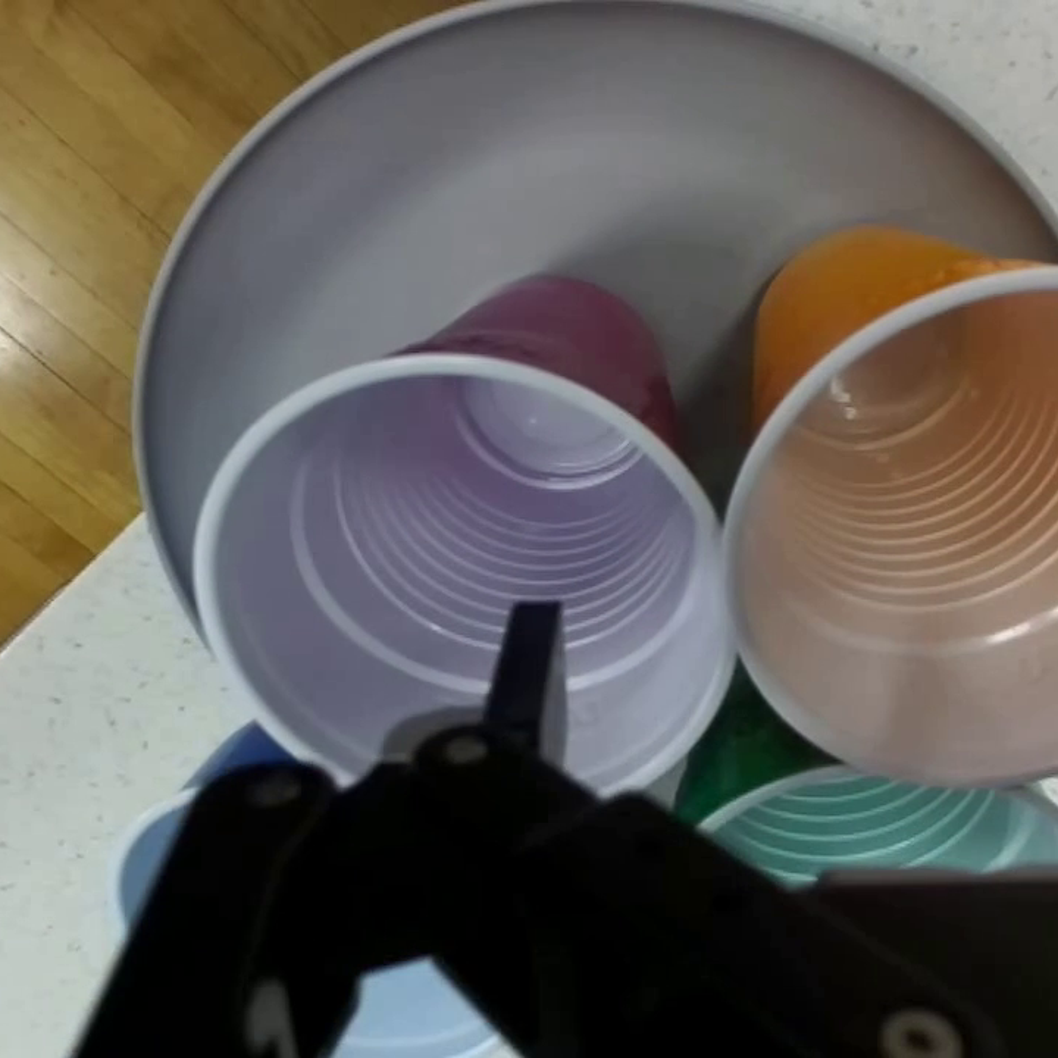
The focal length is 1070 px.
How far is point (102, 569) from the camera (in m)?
0.330
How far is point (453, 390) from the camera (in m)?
0.287
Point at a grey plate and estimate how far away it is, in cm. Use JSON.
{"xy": [625, 144], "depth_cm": 25.8}
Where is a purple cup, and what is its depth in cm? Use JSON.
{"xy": [462, 482], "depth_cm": 27.9}
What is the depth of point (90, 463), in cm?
130.2
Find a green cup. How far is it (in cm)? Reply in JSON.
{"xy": [808, 817], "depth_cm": 27.2}
